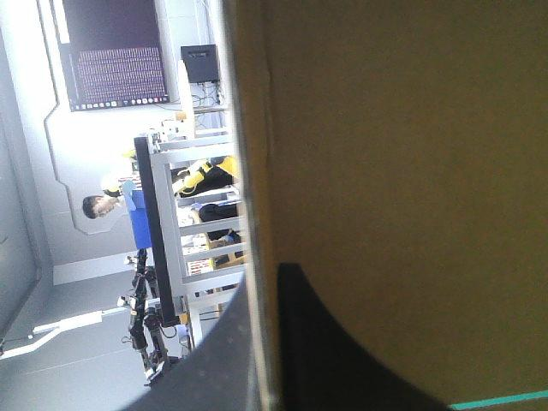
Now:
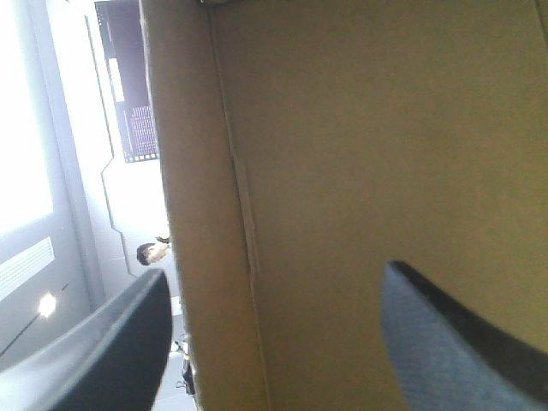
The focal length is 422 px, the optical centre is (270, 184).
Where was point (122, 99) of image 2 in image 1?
[67, 41]
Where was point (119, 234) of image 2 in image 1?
[64, 186]
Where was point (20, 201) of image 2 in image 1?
out of view
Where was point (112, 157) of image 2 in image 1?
[57, 103]
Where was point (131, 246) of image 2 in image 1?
[77, 199]
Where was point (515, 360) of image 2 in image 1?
on the gripper
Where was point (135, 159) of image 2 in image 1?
[82, 108]
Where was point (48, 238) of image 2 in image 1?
out of view
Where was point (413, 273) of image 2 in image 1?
on the gripper
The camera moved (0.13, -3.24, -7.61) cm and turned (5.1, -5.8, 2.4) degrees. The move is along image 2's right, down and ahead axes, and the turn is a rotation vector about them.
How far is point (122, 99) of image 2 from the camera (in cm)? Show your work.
Same point in image 1: (67, 41)
Lens distortion: small
With the camera's turn undone = (67, 41) rotated by (-5.1, 5.8, -2.4) degrees = (117, 94)
Shift in x = 117 - 122 = -5 px, too small to triangulate
Depth by eye ≈ 338.1 cm
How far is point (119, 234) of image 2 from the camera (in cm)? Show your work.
Same point in image 1: (64, 186)
Lens distortion: small
With the camera's turn undone = (64, 186) rotated by (-5.1, 5.8, -2.4) degrees = (115, 230)
Shift in x = 115 - 119 = -4 px, too small to triangulate
Depth by eye ≈ 342.5 cm
